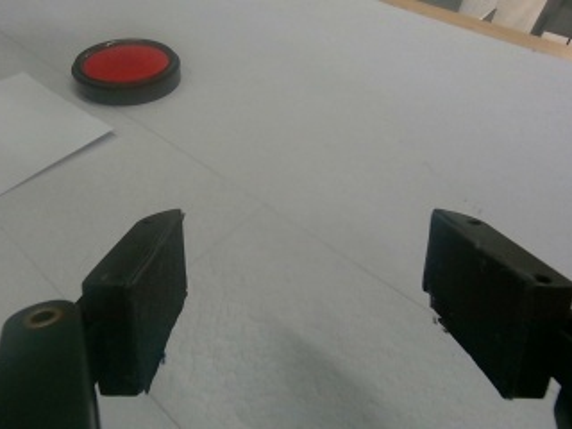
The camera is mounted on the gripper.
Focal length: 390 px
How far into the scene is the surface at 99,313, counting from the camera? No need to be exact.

7 centimetres

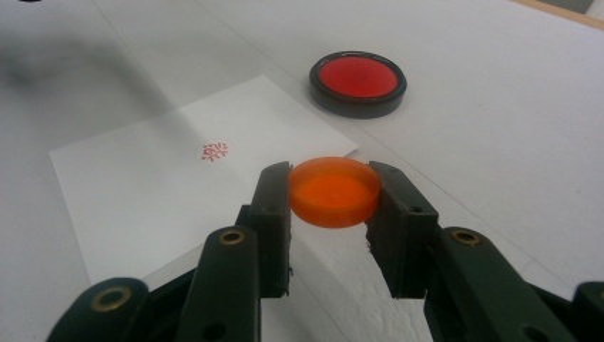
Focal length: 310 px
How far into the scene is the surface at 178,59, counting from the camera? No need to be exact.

25 centimetres

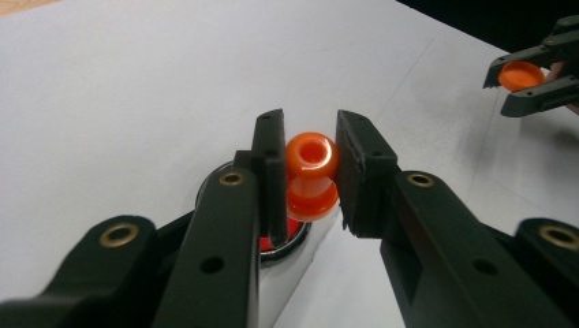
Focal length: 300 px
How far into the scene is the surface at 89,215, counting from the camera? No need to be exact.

16 centimetres

